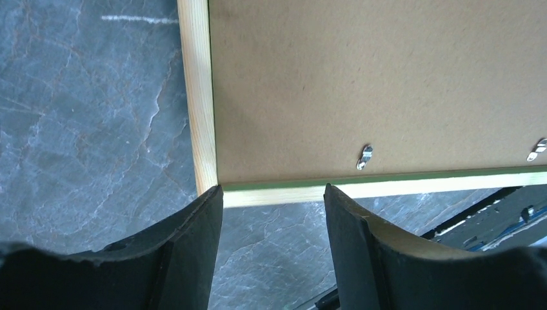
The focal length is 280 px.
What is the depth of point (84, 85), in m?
0.17
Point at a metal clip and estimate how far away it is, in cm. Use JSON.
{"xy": [367, 150], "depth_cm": 23.3}
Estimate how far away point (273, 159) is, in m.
0.22
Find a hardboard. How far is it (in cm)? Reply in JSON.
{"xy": [411, 77], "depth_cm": 20.9}
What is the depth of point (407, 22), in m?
0.19
